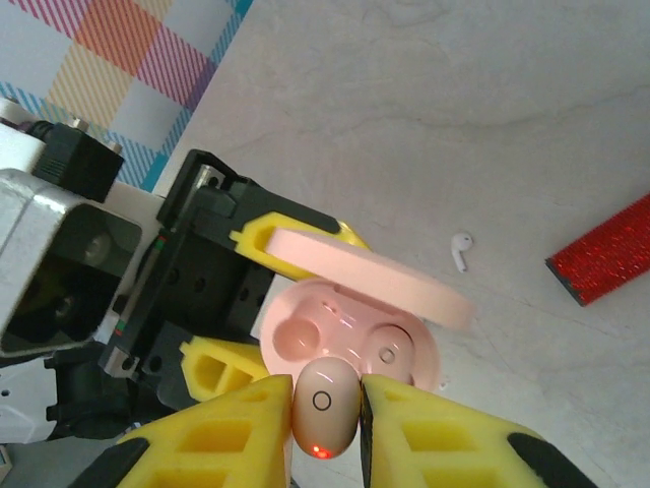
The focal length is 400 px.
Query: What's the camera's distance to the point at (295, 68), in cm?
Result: About 50.2 centimeters.
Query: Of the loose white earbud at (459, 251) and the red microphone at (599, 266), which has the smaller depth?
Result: That's the red microphone.
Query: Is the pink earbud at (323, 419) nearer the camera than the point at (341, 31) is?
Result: yes
